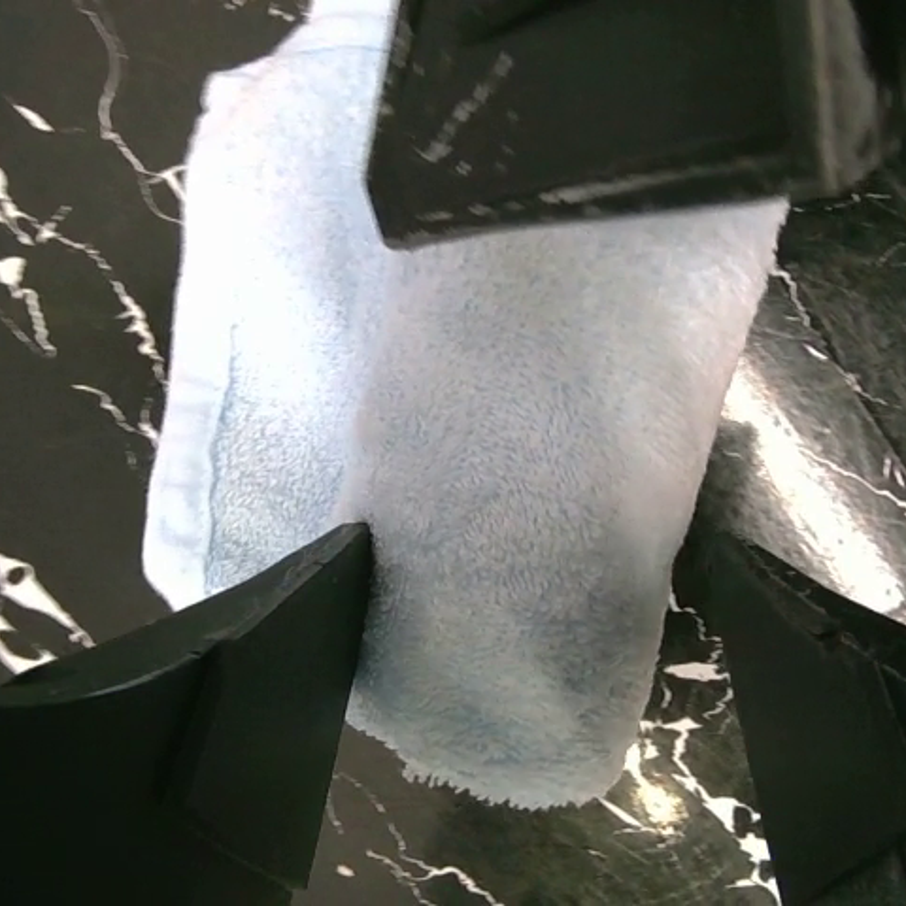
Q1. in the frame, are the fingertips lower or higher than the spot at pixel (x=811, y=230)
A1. lower

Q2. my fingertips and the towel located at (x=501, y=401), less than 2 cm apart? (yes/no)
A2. no

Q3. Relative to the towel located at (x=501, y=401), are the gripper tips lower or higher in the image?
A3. lower

